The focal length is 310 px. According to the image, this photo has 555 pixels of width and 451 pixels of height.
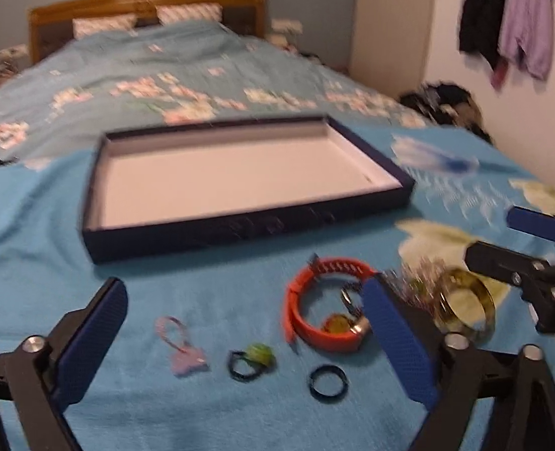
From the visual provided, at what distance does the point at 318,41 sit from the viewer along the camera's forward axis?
7.522 ft

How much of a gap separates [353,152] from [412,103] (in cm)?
156.8

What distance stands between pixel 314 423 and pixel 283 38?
8.522 ft

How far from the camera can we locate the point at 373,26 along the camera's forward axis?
206.2 centimetres

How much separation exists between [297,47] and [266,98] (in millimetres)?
1784

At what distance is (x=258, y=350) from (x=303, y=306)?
0.048 m

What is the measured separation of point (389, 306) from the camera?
90 millimetres

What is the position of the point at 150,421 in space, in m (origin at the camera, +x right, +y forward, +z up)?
(-0.060, 0.124, -0.101)

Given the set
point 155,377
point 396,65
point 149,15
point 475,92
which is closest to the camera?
point 155,377

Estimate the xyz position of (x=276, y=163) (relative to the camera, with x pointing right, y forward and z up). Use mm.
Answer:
(0, 343, 69)

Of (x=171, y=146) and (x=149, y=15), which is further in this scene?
(x=149, y=15)

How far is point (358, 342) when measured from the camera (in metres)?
0.163

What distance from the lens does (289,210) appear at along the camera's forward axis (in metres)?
0.235

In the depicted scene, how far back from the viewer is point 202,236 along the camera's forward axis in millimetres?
219

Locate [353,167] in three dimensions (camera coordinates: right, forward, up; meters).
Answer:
(0.091, 0.355, 0.066)

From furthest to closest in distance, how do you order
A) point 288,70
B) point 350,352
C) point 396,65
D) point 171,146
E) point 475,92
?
point 396,65
point 475,92
point 288,70
point 171,146
point 350,352

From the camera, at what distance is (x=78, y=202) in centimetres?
24.9

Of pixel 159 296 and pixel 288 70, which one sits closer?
pixel 159 296

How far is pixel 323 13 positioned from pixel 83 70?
2.076 metres

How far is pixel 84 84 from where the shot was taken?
2.406ft

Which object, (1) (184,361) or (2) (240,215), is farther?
(2) (240,215)

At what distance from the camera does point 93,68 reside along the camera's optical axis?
0.892 metres

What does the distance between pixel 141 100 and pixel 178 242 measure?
51.5cm
